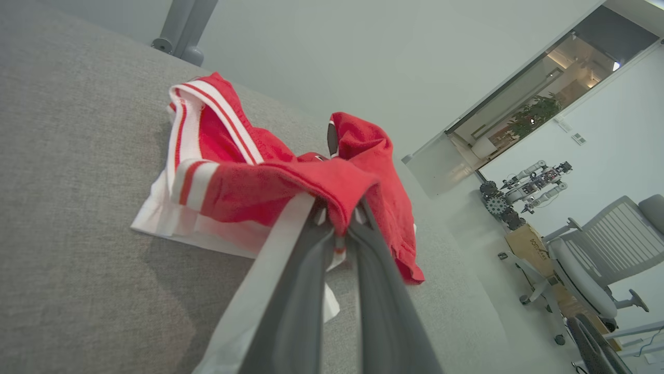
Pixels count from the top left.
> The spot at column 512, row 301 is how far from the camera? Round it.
1.7 m
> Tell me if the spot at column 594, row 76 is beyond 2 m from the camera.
yes
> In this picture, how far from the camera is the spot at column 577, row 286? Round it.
1.6 m
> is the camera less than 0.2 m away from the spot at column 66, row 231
yes
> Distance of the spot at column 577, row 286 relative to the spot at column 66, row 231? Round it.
2.3 m
